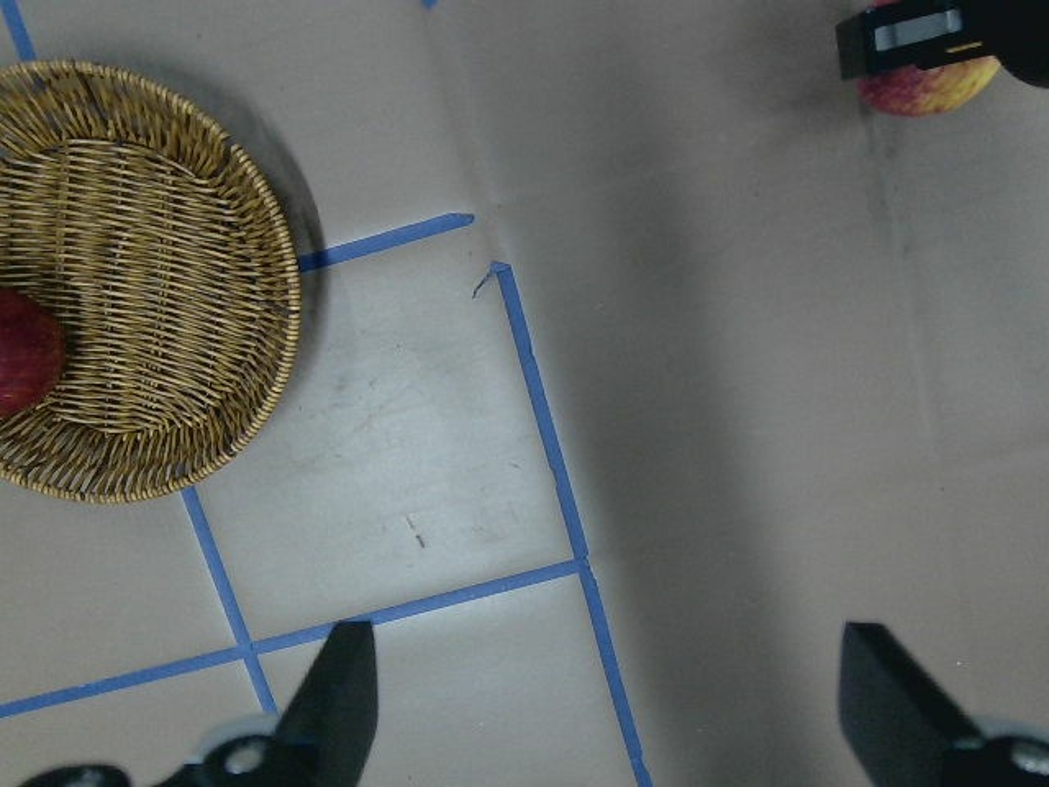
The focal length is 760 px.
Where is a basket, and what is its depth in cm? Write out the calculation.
Pixel: (143, 228)
Edge pixels: (149, 82), (149, 497)
Size in pixels = 497 - 82 = 415 px
True size: about 23.3 cm
Distance = focal length * true size / size in pixels = 760 * 23.3 / 415 = 42.7 cm
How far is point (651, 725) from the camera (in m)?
0.522
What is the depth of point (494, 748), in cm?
52.4
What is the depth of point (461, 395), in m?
0.480
